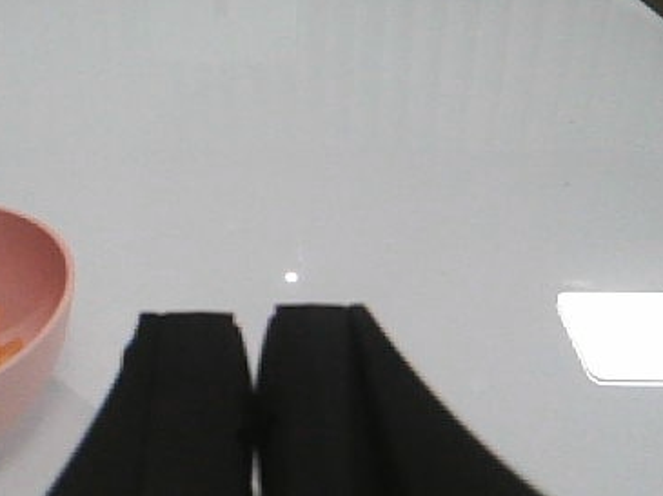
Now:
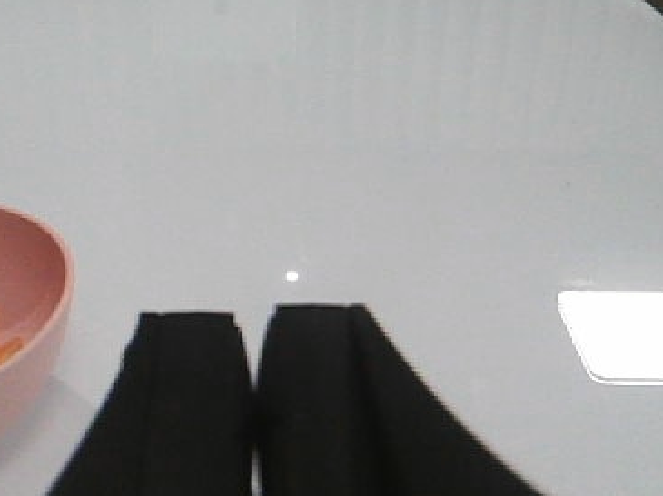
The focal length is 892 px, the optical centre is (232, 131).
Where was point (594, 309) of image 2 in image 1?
[594, 311]
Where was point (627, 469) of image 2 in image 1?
[626, 469]
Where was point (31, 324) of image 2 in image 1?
[32, 325]
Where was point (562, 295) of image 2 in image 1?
[561, 296]
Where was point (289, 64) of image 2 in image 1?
[289, 65]
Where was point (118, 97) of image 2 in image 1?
[118, 98]
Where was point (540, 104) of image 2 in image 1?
[539, 105]
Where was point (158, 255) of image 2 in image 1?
[159, 256]
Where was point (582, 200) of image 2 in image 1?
[581, 201]
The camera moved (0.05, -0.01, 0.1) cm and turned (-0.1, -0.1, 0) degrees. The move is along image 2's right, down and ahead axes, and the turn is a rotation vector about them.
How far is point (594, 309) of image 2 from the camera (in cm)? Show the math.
Same point in image 1: (594, 311)
Lens distortion: small
Without the rotation = (594, 311) rotated by (0.1, 0.1, 0) degrees = (596, 310)
Disparity in x = 596 - 594 = 2 px, too small to triangulate
Estimated depth ~ 40.3 cm
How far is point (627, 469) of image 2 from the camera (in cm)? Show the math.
Same point in image 1: (626, 469)
Lens distortion: small
Without the rotation = (626, 469) rotated by (0.1, 0.1, 0) degrees = (628, 467)
Disparity in y = 467 - 469 = -2 px, too small to triangulate
Estimated depth ~ 32.1 cm
